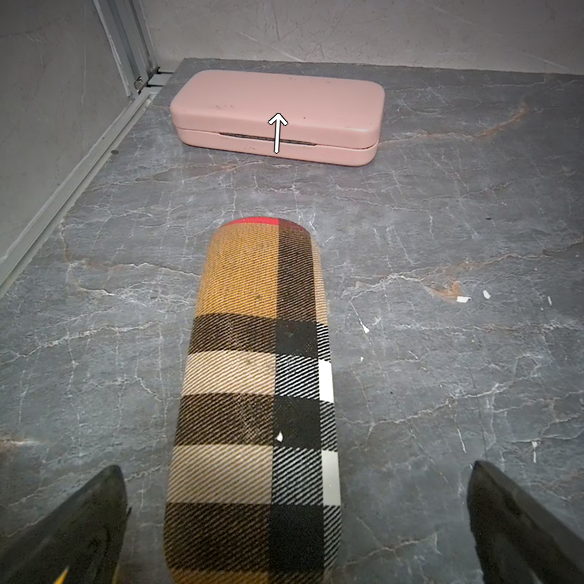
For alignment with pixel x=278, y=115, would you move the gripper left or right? Left
